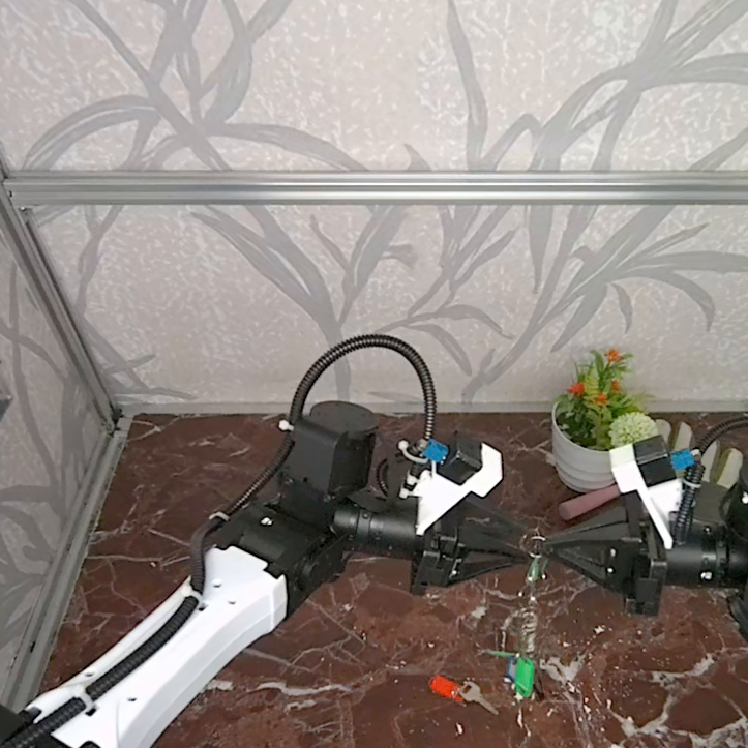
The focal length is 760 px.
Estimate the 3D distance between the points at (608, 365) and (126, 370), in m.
0.757
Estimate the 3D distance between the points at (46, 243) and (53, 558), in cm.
44.5
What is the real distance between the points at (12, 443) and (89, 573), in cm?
20.3
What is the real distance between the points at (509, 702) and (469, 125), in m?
0.708
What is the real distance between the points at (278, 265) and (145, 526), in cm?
41.9
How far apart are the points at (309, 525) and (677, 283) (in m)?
0.748
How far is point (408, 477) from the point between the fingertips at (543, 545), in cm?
15.1
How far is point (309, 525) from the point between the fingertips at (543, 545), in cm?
21.3
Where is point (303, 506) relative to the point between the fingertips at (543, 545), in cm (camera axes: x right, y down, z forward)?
-20.6, -3.8, -6.6
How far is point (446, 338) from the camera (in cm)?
119.1
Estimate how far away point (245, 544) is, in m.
0.576
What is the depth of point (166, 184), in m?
0.974
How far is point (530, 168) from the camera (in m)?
0.980
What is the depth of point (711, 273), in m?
1.108
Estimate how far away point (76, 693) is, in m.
0.454
